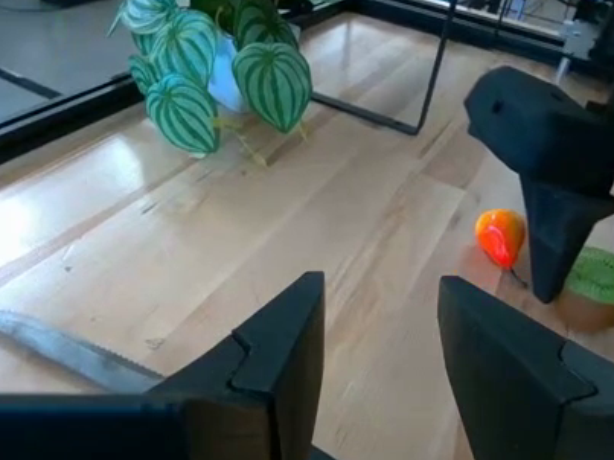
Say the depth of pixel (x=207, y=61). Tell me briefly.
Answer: 338 millimetres from the camera.
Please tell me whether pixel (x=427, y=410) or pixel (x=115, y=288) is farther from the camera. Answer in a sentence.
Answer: Pixel (x=115, y=288) lies farther out.
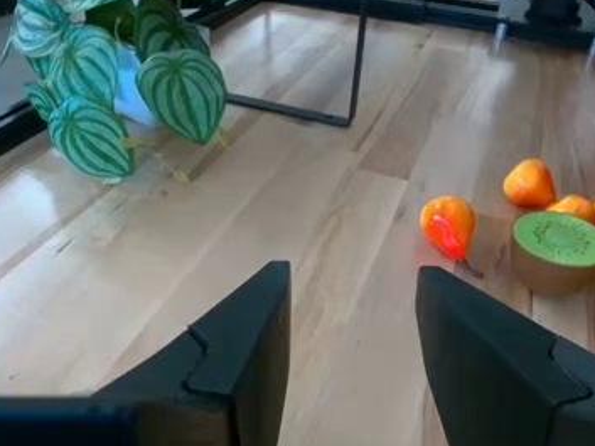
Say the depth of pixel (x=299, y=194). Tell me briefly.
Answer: 368 millimetres from the camera.
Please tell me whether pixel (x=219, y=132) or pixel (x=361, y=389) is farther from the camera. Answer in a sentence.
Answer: Pixel (x=219, y=132) lies farther out.
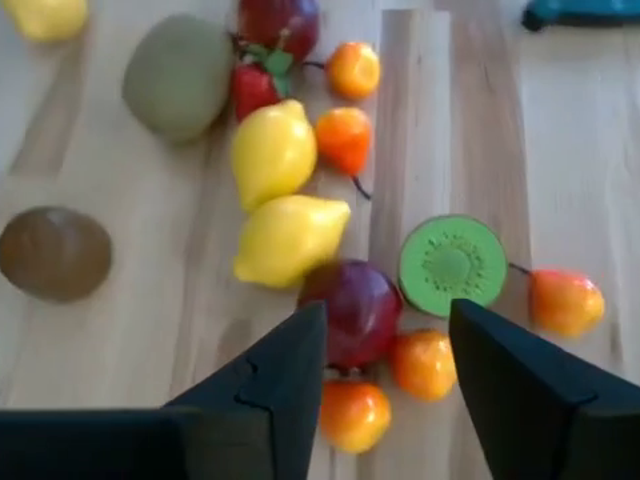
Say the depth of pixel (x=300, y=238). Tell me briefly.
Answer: 200 millimetres from the camera.
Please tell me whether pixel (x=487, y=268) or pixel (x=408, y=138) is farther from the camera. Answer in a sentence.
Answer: Pixel (x=408, y=138) lies farther out.
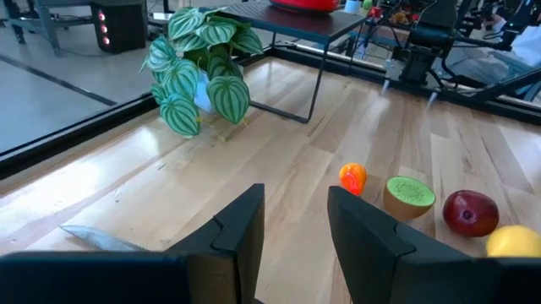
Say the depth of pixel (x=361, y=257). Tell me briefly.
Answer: 76 millimetres from the camera.
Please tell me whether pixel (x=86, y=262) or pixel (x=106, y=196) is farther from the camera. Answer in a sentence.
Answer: Pixel (x=106, y=196) lies farther out.
